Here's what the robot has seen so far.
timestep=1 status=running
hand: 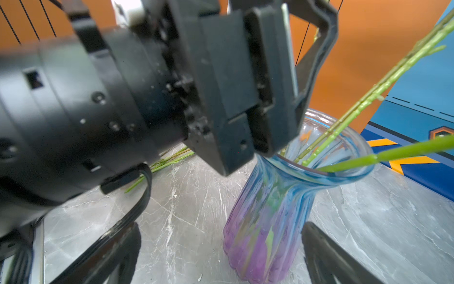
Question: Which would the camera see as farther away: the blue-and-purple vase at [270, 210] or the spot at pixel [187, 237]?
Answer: spot at pixel [187, 237]

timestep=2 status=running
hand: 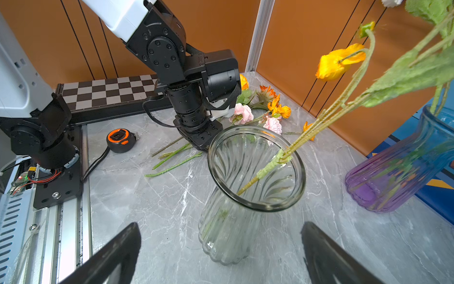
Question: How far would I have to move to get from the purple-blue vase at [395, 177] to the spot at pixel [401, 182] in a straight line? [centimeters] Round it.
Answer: 1

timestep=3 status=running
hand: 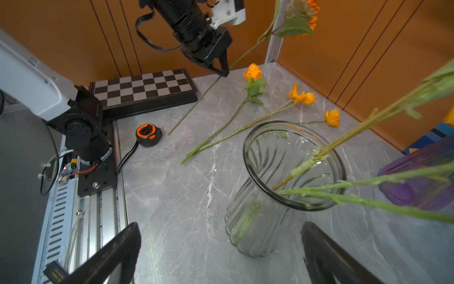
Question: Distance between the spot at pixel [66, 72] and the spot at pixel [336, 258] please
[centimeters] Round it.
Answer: 76

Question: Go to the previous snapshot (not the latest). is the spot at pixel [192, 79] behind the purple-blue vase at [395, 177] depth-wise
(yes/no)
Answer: no

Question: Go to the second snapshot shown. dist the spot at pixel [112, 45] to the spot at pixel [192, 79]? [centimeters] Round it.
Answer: 47

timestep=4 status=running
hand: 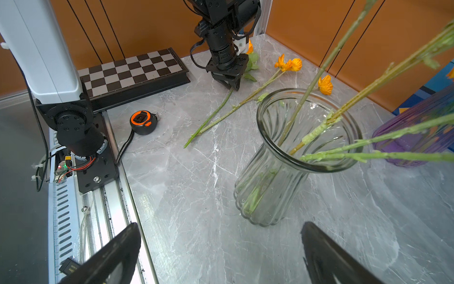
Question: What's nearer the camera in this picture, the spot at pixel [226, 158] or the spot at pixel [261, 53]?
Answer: spot at pixel [226, 158]

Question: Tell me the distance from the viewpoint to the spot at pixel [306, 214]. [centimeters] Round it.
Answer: 33

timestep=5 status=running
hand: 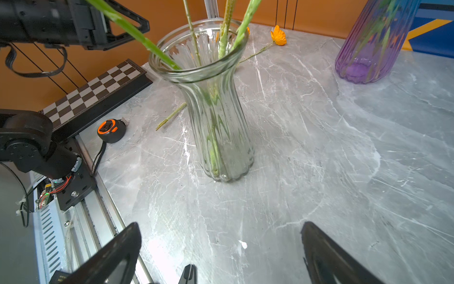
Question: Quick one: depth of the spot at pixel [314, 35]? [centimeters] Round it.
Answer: 53

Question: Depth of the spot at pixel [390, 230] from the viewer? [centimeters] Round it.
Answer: 23

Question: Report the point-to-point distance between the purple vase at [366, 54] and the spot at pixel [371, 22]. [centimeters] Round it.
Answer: 5

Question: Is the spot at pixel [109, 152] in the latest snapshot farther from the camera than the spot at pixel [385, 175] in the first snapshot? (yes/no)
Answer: no

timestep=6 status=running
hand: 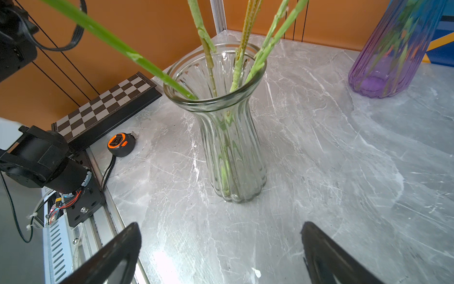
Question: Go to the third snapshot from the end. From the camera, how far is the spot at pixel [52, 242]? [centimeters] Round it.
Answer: 27

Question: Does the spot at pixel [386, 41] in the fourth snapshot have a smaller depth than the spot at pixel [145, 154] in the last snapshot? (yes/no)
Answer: no

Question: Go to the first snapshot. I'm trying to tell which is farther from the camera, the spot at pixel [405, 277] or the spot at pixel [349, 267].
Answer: spot at pixel [405, 277]

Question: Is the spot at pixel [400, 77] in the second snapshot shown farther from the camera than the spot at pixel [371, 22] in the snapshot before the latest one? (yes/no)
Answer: no

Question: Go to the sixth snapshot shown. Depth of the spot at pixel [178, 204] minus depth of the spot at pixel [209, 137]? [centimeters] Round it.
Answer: 13

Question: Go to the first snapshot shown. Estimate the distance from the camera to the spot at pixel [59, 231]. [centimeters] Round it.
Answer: 26

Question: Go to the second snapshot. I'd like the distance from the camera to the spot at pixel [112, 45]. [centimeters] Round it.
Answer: 52

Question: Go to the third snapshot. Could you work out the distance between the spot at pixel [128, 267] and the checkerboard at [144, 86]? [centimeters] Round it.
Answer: 54

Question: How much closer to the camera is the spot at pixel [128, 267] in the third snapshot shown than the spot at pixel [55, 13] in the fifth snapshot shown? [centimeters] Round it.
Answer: 12

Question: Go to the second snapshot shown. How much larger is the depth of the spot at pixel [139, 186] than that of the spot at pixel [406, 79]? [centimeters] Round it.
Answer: 24

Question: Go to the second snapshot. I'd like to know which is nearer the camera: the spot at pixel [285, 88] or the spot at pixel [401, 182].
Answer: spot at pixel [401, 182]

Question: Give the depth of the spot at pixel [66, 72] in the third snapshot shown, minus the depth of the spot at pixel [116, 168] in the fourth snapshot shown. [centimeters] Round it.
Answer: 16

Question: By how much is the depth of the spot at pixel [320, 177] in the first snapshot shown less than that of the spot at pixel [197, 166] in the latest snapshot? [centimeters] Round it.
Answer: 24

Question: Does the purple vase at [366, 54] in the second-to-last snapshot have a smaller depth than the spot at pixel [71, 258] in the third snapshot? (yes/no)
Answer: no

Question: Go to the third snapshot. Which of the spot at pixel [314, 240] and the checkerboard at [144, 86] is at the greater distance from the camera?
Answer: checkerboard at [144, 86]

